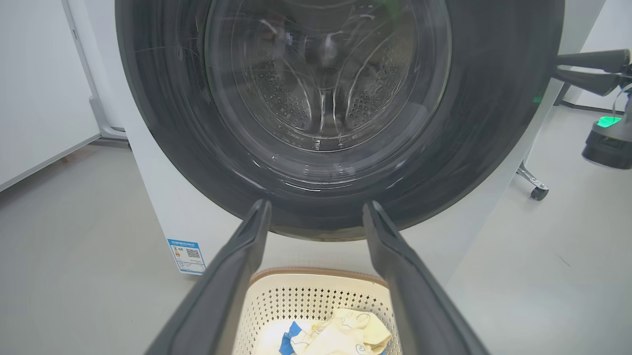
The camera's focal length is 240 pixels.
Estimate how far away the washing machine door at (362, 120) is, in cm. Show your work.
Physical size ≈ 45.9 cm
Edge pixels: (143, 120), (531, 120)
Apparent size = 531 - 143 = 388 px
Depth = focal length × physical size / apparent size = 240 × 45.9 / 388 = 28.4 cm
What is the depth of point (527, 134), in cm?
31.1
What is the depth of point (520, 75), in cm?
24.2
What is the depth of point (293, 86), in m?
0.354
